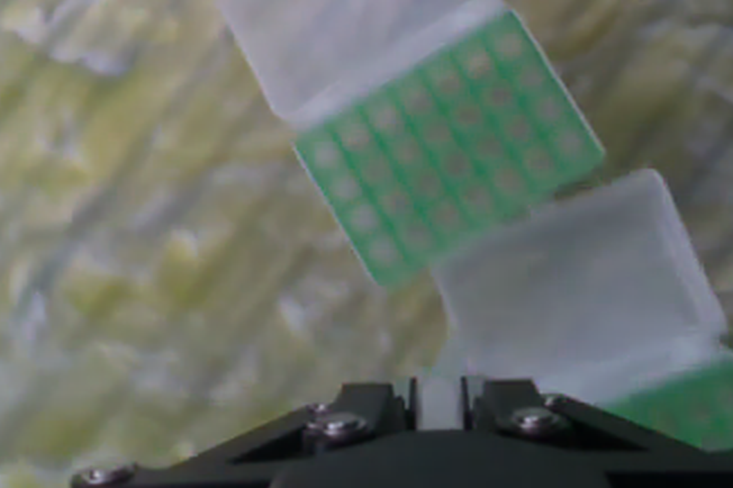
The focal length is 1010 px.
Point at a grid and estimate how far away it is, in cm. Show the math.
Location: (466, 138)
Edge pixels: (338, 218), (560, 84)
Size in pixels = sqrt((560 - 338)**2 + (218 - 84)**2) = 259 px
Actual size ~ 12.2 cm
Distance from the camera = focal length * actual size / size in pixels = 1010 * 12.2 / 259 = 47.6 cm
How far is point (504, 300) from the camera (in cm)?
61.9
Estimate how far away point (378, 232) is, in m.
0.480
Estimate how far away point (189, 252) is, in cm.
61.9
